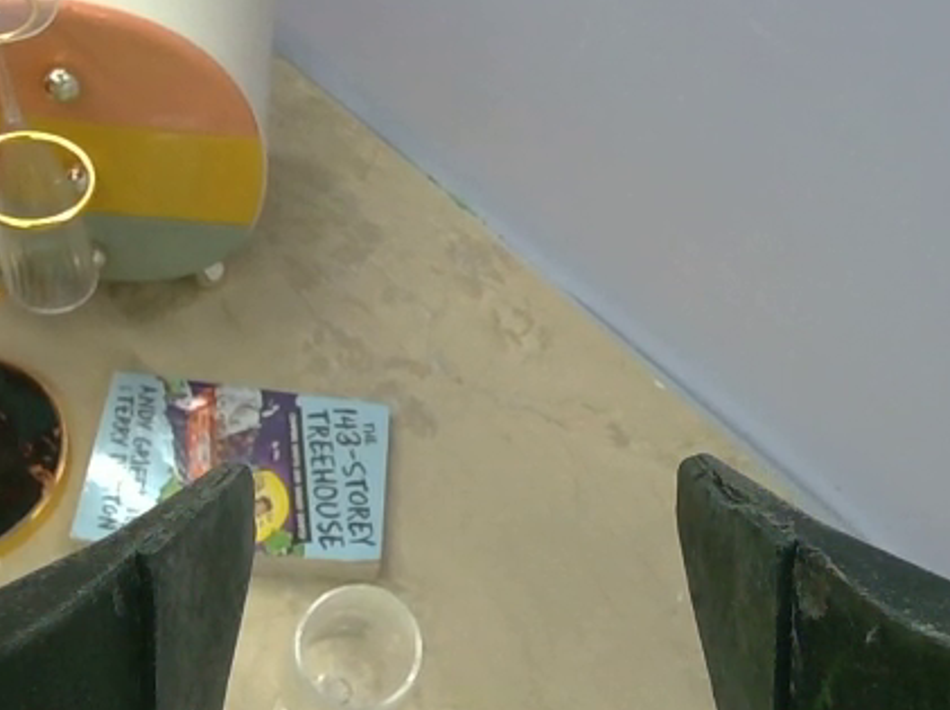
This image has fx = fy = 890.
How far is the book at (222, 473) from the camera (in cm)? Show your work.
True span ≈ 19.7 cm
Opposite edges: (90, 457), (383, 494)
Apparent span = √((383 - 90)² + (494 - 457)²) = 295 px
Distance from the camera = focal length × true span / apparent span = 890 × 19.7 / 295 = 59.4 cm
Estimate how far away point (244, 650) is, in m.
0.56
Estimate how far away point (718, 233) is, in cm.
67.1
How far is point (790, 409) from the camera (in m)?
0.72
